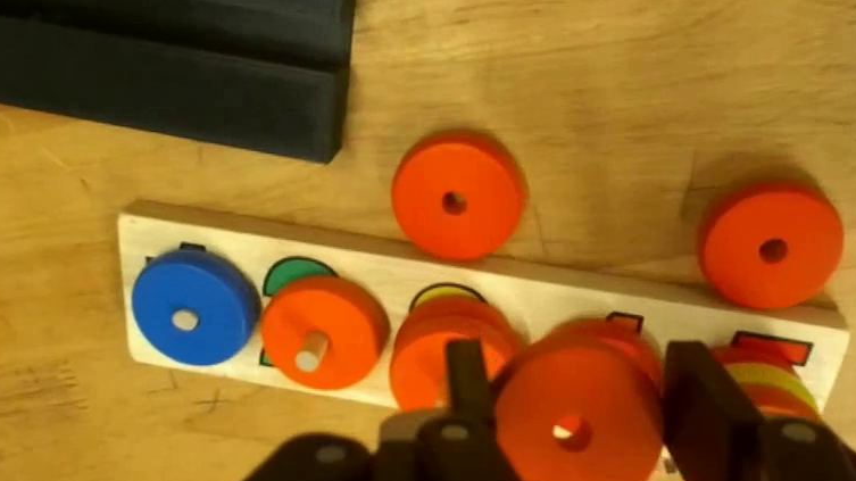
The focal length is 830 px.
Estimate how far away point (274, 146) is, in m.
0.229
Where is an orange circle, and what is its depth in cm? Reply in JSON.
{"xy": [576, 439], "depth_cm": 17.0}
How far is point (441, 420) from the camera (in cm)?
12.9
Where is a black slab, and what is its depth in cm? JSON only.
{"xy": [83, 8], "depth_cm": 22.3}
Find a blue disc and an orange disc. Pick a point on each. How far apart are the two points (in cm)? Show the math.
Blue disc: pixel (197, 305), depth ≈ 24.8 cm
Orange disc: pixel (325, 330), depth ≈ 24.2 cm
Gap across the image ≈ 4.0 cm
Depth gap = 24.8 - 24.2 = 0.6 cm
Distance = √(gap across the image² + depth gap²) = √(4.0² + 0.6²) = 4.0 cm
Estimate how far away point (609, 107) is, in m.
0.224
